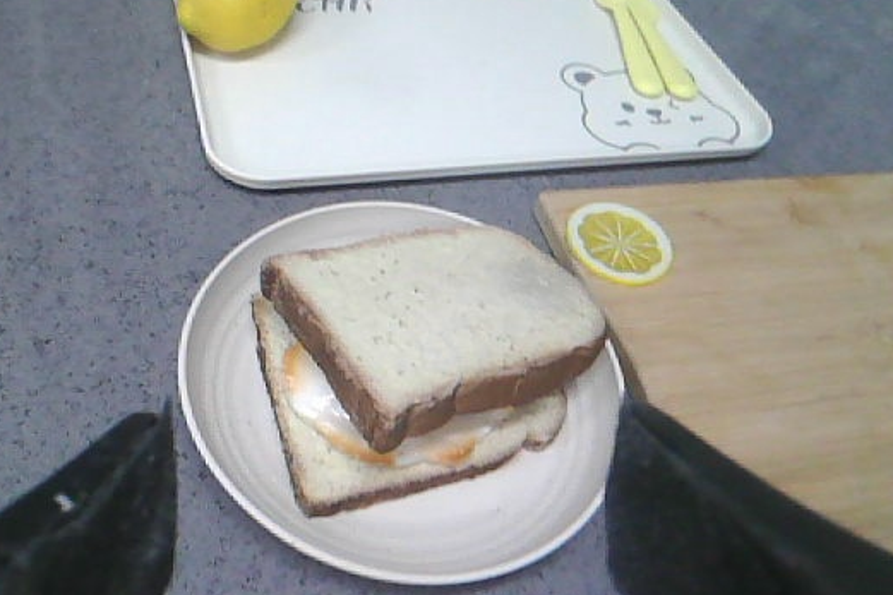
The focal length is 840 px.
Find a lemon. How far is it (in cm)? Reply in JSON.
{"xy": [614, 239], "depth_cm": 46.5}
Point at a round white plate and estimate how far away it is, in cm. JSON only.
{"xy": [484, 527], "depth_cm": 35.0}
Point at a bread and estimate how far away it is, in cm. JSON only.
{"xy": [434, 324], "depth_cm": 35.4}
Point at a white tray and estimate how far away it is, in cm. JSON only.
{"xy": [449, 55], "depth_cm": 59.8}
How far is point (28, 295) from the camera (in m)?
0.40
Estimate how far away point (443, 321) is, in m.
0.36
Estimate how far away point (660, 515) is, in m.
0.09
